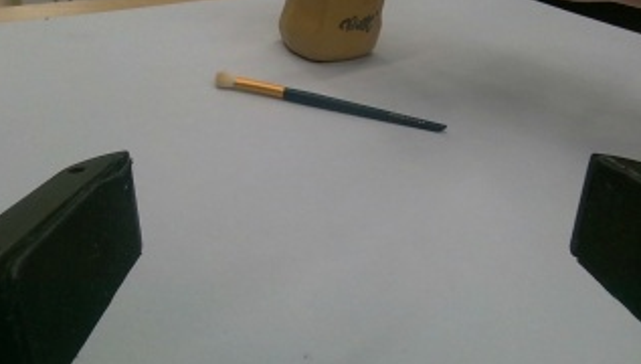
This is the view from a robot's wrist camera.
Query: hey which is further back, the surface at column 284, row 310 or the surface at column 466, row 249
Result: the surface at column 466, row 249
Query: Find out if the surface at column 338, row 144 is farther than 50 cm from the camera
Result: no
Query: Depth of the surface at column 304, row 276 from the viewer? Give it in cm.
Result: 18.3 cm
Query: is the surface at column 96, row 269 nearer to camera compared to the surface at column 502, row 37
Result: yes
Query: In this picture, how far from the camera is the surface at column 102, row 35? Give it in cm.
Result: 33.1 cm
